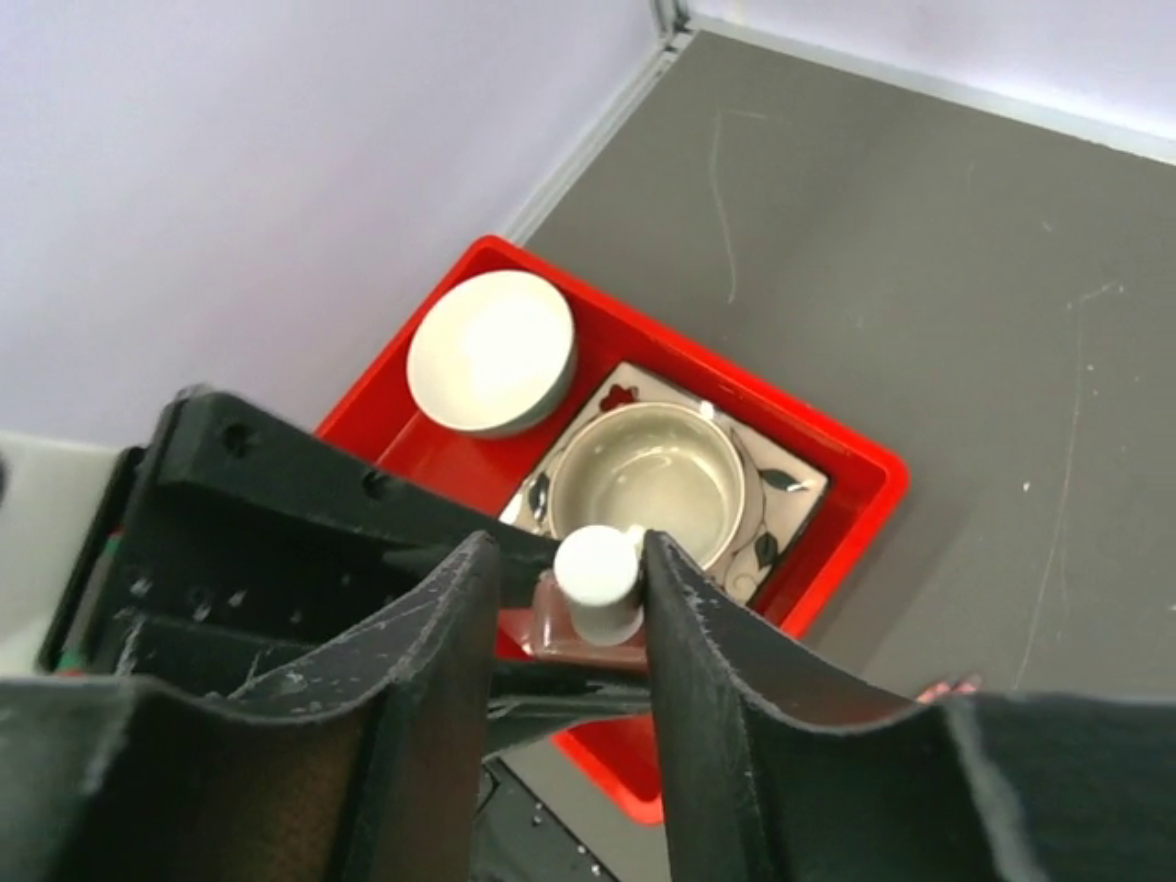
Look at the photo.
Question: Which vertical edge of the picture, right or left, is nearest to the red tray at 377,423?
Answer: Left

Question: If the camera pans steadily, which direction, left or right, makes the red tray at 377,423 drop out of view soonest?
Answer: Right

